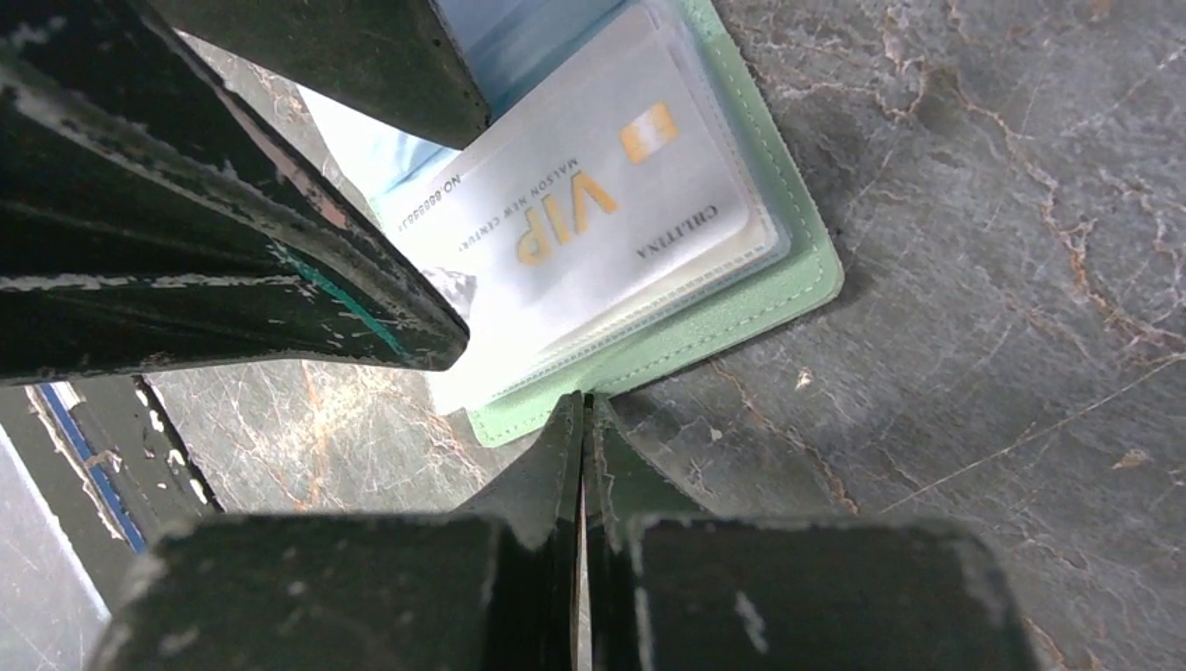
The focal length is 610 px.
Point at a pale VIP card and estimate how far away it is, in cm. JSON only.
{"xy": [590, 195], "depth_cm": 13.2}
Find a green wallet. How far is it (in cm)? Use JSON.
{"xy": [792, 287], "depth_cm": 12.6}
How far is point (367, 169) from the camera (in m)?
0.160
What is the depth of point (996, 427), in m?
0.117
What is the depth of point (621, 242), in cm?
13.1
